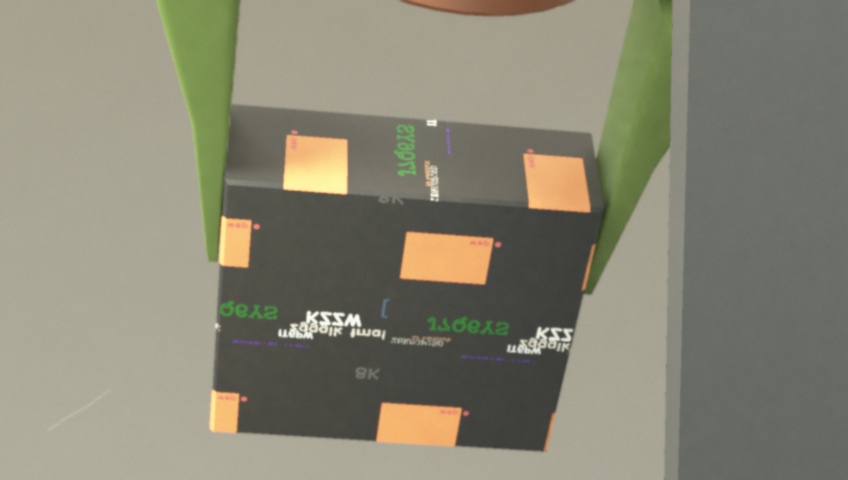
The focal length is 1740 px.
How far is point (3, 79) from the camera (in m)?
0.860
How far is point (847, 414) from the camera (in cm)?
24.7
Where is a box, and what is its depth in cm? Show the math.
Pixel: (399, 277)
Opposite edges: (219, 267), (584, 290)
Size in the image = √((584 - 219)² + (290 - 267)²) = 366 px
True size ≈ 7.9 cm
Depth = focal length · true size / size in the image = 1740 · 7.9 / 366 = 37.6 cm
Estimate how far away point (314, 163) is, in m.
0.365
